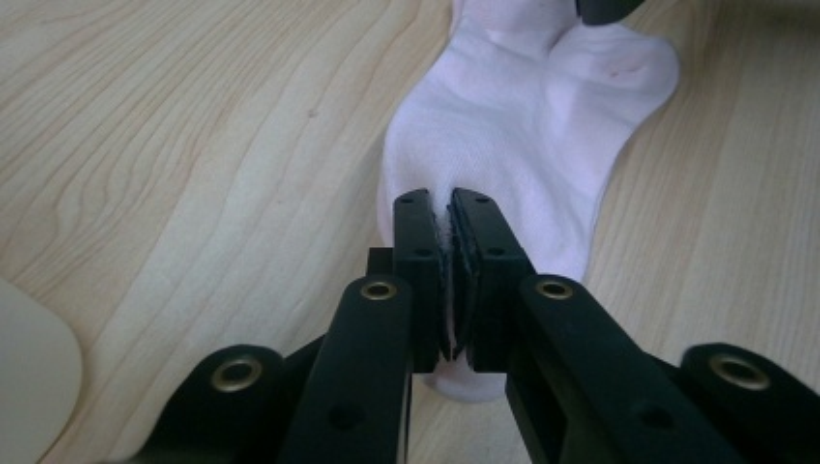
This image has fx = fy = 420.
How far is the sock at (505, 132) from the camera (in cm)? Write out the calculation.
True span ≈ 8.3 cm
Edge pixels: (415, 89), (606, 182)
Span in the image = √((606 - 415)² + (182 - 89)²) = 212 px
Distance = focal length · true span / span in the image = 420 · 8.3 / 212 = 16.4 cm
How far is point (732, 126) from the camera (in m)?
0.183
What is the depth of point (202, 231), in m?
0.143
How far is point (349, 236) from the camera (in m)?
0.146
